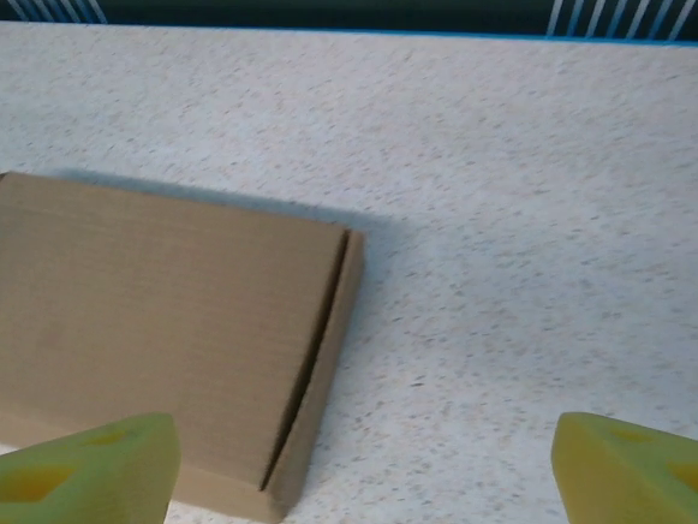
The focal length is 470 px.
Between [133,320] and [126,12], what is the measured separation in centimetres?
43.7

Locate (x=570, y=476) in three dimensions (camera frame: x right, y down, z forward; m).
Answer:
(0.041, 0.040, 0.086)

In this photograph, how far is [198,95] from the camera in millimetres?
455

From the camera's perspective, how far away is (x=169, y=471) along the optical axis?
92mm

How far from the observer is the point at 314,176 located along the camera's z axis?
388 millimetres

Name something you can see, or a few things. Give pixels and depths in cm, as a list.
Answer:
- box [153,329]: 27.0 cm

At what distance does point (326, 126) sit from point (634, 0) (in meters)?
0.301

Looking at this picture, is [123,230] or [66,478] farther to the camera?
[123,230]

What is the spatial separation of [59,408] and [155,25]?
0.467 metres

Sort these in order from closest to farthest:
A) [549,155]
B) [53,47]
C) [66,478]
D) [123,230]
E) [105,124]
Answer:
[66,478], [123,230], [549,155], [105,124], [53,47]

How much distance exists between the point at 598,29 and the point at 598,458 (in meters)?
0.490

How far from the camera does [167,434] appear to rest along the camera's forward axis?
0.297 ft

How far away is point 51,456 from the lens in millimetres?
74

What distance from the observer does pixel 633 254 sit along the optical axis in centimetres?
32.0

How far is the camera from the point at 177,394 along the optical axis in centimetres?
24.9

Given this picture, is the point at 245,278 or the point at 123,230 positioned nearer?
the point at 245,278

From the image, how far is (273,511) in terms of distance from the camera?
0.239 m

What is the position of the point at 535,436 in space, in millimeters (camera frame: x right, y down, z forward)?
(108, 102, 270)
